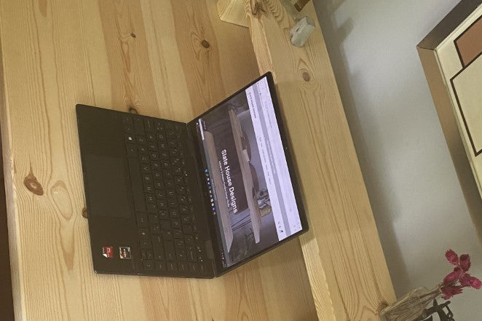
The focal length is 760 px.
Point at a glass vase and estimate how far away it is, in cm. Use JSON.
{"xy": [408, 309], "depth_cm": 116.7}
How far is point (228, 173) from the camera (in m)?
1.273
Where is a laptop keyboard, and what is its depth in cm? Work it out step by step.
Pixel: (163, 196)
Edges: (149, 119), (178, 274)
Apparent span = √((178 - 149)² + (274 - 119)²) = 158 px
True span ≈ 25.7 cm
Distance = focal length × true span / apparent span = 760 × 25.7 / 158 = 123.6 cm
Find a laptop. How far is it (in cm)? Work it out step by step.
Pixel: (189, 186)
Edges: (87, 204), (292, 169)
Apparent span = √((292 - 87)² + (204 - 169)²) = 208 px
True span ≈ 33.8 cm
Distance = focal length × true span / apparent span = 760 × 33.8 / 208 = 123.5 cm
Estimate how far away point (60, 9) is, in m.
1.271
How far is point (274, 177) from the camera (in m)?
1.220
